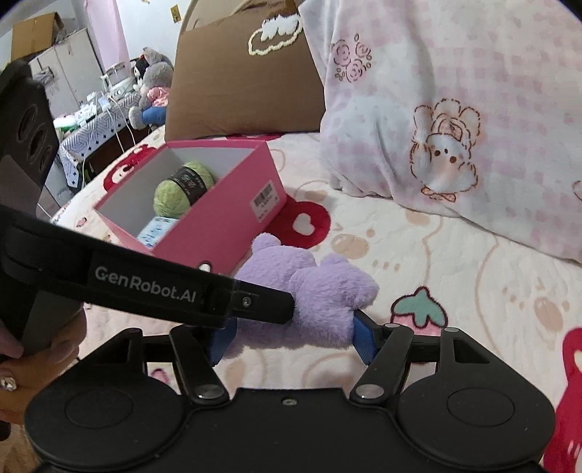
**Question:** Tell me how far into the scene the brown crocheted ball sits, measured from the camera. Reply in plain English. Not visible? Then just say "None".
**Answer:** None

**Question:** Locate a green yarn ball and estimate the distance from the camera (inches). Not visible? Then just say "None".
**Answer:** (x=178, y=191), 16.5 in

